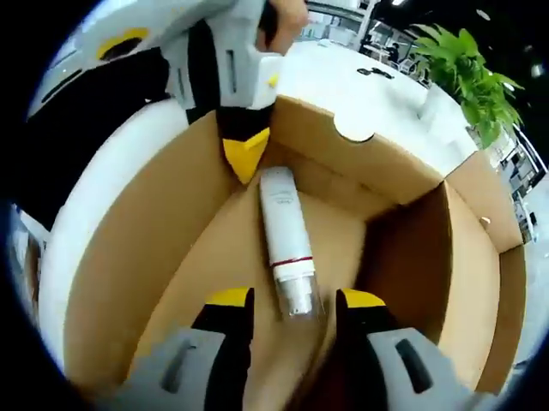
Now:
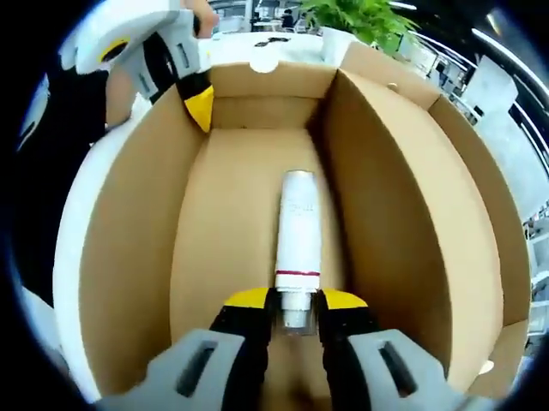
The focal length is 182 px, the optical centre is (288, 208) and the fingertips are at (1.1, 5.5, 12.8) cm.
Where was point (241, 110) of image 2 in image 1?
[302, 169]
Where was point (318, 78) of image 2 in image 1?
[414, 182]
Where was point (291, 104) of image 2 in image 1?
[363, 194]
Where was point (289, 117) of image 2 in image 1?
[354, 204]
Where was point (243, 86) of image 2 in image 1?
[315, 144]
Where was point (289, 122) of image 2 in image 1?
[352, 208]
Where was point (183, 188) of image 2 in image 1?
[198, 233]
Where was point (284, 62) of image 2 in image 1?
[379, 140]
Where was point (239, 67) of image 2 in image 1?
[320, 116]
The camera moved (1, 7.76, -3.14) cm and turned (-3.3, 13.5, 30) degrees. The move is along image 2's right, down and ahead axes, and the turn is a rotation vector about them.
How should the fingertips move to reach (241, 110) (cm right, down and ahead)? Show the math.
Match in image 1: (302, 169)
Lens distortion: too large to triangulate
Estimated depth ≈ 18.5 cm
Right of the camera ≈ -5.5 cm
Down from the camera ≈ -11.5 cm
Offset = (right, down, depth) − fingertips = (-5.5, -11.5, 18.5) − (1.1, 5.5, 12.8) = (-6.6, -17.0, 5.7) cm
Is that point where the fingertips would close? no
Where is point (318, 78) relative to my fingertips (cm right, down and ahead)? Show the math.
Match in image 1: (414, 182)
Lens distortion: too large to triangulate
Estimated depth ≈ 15.4 cm
Right of the camera ≈ 3.2 cm
Down from the camera ≈ -13.9 cm
Offset = (right, down, depth) − fingertips = (3.2, -13.9, 15.4) − (1.1, 5.5, 12.8) = (2.1, -19.4, 2.6) cm
Is that point where the fingertips would close? no
